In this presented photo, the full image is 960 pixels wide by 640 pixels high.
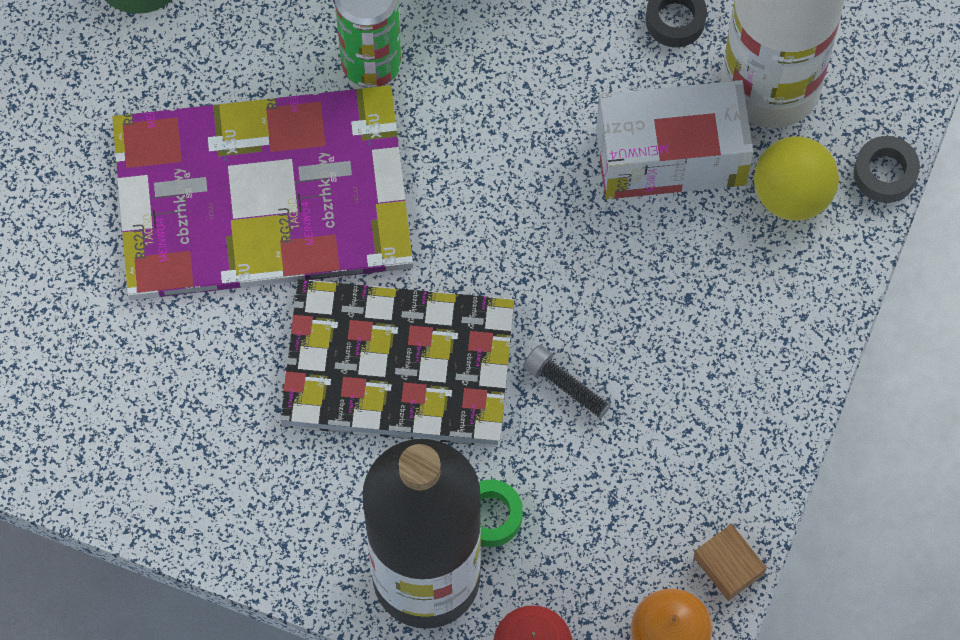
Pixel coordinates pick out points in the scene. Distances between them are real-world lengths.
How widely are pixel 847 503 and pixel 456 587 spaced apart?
90.6 cm

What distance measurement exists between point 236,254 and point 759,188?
1.454 feet

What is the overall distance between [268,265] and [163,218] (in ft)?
0.326

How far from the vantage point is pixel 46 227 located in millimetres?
2561

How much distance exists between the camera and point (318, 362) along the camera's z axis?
2.500 metres

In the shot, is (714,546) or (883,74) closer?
(714,546)

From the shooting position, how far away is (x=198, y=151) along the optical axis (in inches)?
101.20

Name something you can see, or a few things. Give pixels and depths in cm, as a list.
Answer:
- bottle [423,532]: 221.0 cm
- book [261,192]: 255.8 cm

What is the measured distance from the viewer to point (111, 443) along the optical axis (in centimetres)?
249.6

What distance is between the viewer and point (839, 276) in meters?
2.547

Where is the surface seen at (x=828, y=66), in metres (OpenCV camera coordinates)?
(0.302, -0.220, 2.612)

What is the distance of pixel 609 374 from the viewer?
251.7cm

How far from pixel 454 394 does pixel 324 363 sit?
111 mm

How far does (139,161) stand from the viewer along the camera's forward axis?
256.7 centimetres

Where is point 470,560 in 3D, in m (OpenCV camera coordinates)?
(-0.007, 0.185, 2.318)

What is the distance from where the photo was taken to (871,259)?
8.372ft
